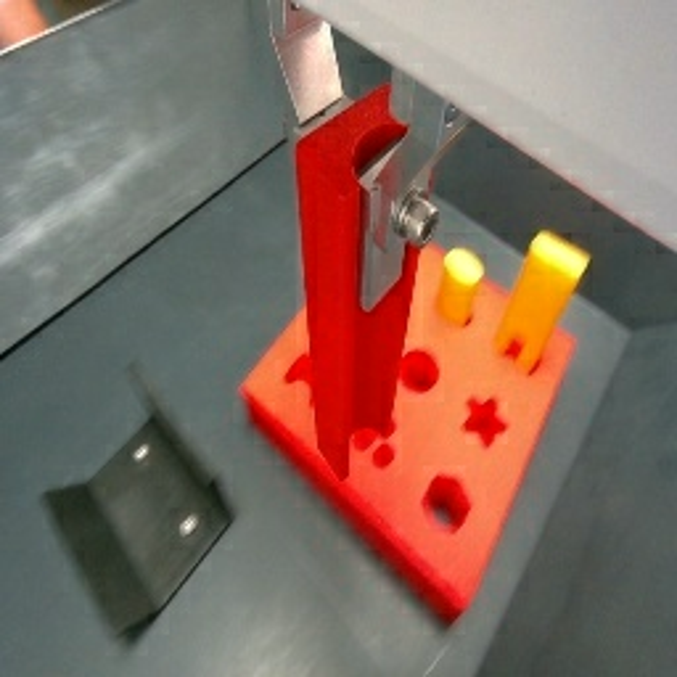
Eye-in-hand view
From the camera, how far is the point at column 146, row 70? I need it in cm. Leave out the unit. 52.6
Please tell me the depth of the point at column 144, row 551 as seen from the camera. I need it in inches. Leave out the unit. 13.8
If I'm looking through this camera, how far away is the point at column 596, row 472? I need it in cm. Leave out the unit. 36.6
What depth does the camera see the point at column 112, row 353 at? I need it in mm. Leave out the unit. 452
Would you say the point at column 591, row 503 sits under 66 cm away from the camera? yes
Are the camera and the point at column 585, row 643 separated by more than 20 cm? yes
